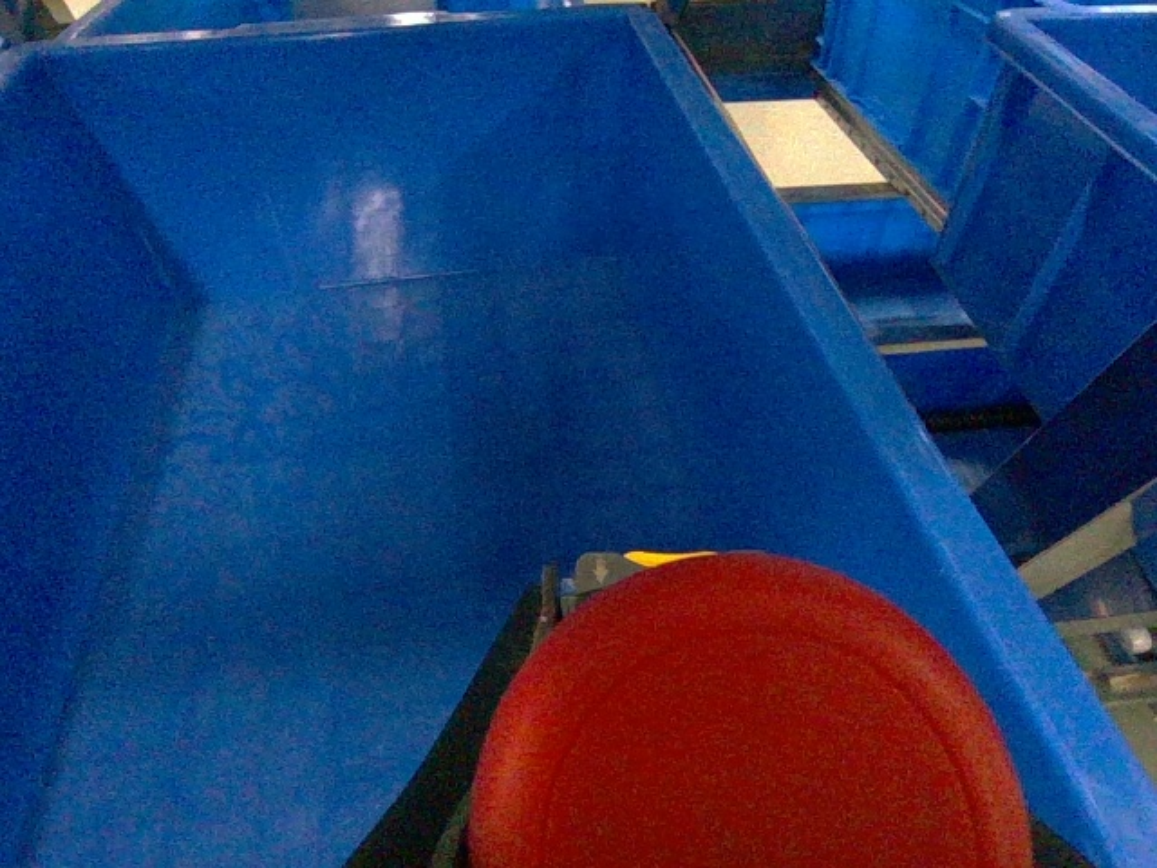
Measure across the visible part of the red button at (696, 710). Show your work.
Physical size ≈ 4.2 cm
Edges: (498, 710), (987, 710)
Apparent size = 987 - 498 = 489 px
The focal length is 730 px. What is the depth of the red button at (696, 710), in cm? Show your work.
Distance = focal length * physical size / apparent size = 730 * 4.2 / 489 = 6.3 cm
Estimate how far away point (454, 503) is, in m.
0.404
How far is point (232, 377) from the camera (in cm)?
46.7
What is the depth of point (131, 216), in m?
0.453
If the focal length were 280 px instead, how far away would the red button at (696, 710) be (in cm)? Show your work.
Distance = focal length * physical size / apparent size = 280 * 4.2 / 489 = 2.4 cm
